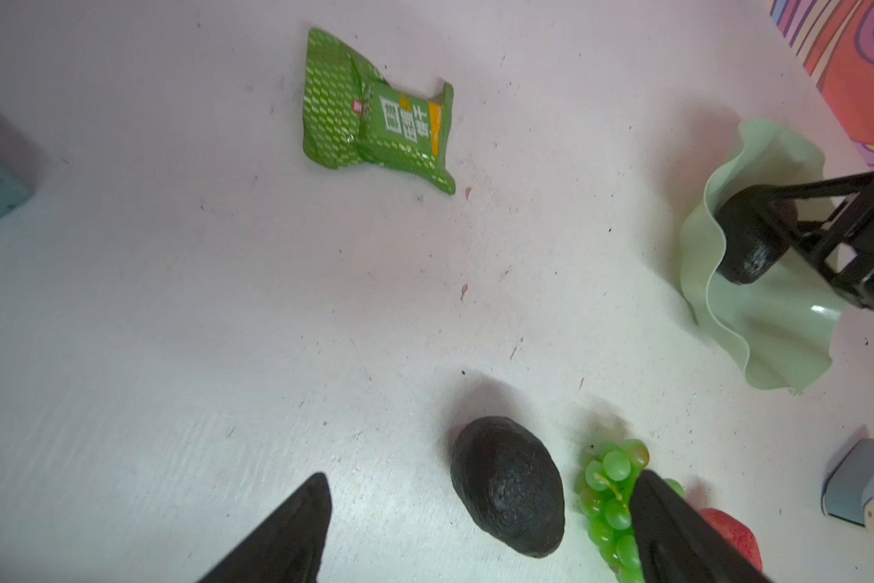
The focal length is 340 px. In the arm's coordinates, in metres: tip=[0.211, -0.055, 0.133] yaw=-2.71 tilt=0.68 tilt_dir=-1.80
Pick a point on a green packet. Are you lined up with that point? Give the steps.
Green packet: at (365, 121)
Where the gripper would land if lowered straight down: (381, 401)
Gap right in the image ≈ -0.014 m
Gap up in the image ≈ 0.149 m
Image right, in the arm's axes = (cos(yaw), sin(yaw)) = (cos(-2.71), sin(-2.71)) = (-0.908, -0.418)
Image up, in the arm's axes = (-sin(yaw), cos(yaw)) = (0.418, -0.908)
Move = gap right × image right + gap up × image up = -0.014 × (-0.908, -0.418) + 0.149 × (0.418, -0.908) = (0.075, -0.129) m
Target = tip + move = (0.211, -0.055) + (0.075, -0.129) = (0.286, -0.184) m
Length of the move = √(0.075² + (-0.129)²) = 0.149 m
Lined up (within 0.02 m)? 0.149 ≥ 0.02, so no
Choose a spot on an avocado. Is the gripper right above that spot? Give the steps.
Avocado: at (507, 484)
Where the gripper would land if lowered straight down: (381, 401)
Gap right in the image ≈ 0.056 m
Gap up in the image ≈ -0.037 m
Image right, in the arm's axes = (cos(yaw), sin(yaw)) = (cos(-2.71), sin(-2.71)) = (-0.908, -0.418)
Image up, in the arm's axes = (-sin(yaw), cos(yaw)) = (0.418, -0.908)
Move = gap right × image right + gap up × image up = 0.056 × (-0.908, -0.418) + (-0.037) × (0.418, -0.908) = (-0.066, 0.010) m
Target = tip + move = (0.211, -0.055) + (-0.066, 0.010) = (0.145, -0.045) m
Length of the move = √((-0.066)² + 0.010²) = 0.067 m
Lined up (within 0.02 m)? 0.067 ≥ 0.02, so no
